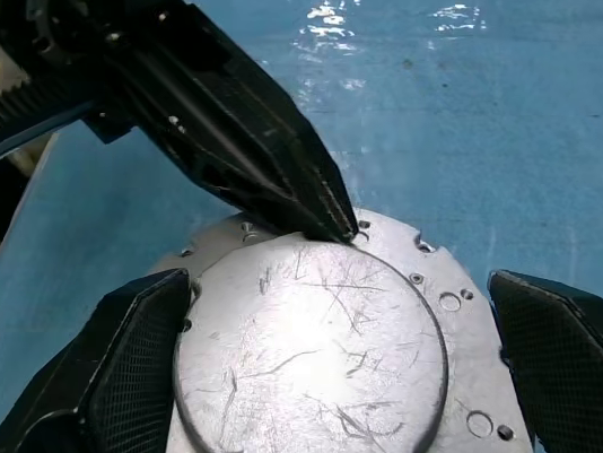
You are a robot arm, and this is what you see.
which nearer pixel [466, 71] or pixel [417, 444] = pixel [417, 444]
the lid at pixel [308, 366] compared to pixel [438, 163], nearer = lid at pixel [308, 366]
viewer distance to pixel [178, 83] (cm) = 10.3
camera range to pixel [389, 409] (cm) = 7.6
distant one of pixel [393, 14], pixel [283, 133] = pixel [393, 14]
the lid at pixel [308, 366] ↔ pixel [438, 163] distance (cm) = 14.1
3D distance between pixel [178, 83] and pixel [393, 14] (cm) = 21.3
